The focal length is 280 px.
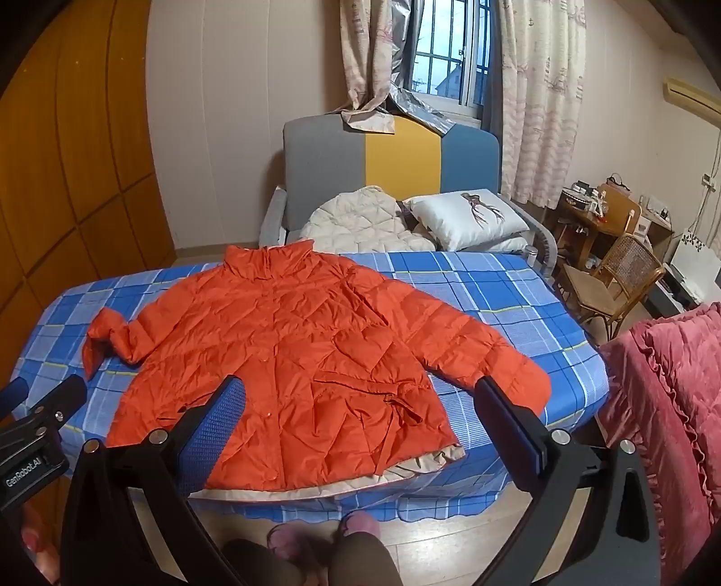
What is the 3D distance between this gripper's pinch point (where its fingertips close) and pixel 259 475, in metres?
0.281

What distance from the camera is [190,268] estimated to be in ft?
2.299

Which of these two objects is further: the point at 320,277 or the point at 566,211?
the point at 566,211

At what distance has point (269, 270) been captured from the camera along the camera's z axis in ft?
2.115

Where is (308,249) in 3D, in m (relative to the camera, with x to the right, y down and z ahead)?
(-0.136, -0.129, 0.689)

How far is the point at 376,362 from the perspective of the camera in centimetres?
45.6

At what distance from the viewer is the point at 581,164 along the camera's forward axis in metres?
1.464

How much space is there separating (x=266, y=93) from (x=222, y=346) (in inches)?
56.94

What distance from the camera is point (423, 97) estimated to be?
4.285ft

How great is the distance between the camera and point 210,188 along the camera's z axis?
147.9 cm

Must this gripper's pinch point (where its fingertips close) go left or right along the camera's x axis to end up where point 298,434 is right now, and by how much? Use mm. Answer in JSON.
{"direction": "left", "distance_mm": 87}

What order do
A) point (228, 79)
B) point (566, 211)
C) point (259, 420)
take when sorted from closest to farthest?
point (259, 420) → point (228, 79) → point (566, 211)

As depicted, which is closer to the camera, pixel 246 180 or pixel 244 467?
pixel 244 467

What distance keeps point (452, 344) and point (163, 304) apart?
649mm

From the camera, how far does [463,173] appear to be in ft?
4.237

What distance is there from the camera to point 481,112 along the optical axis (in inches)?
53.07

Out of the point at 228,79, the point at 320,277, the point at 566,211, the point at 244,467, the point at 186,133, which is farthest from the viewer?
the point at 566,211

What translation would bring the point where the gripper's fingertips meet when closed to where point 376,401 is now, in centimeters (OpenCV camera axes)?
(2.0, 11.0, 25.6)

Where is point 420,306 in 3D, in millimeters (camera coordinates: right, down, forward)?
(124, 12, 577)

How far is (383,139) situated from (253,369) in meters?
1.193

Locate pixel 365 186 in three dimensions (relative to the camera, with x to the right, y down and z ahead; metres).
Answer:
(0.017, -0.547, 1.258)

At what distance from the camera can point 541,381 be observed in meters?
0.424

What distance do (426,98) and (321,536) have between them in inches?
83.03

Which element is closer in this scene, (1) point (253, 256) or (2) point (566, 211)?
(1) point (253, 256)

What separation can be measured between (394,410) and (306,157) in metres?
1.183

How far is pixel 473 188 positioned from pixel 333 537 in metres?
1.661

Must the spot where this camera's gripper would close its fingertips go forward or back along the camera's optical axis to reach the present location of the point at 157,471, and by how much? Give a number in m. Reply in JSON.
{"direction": "back", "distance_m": 0.078}
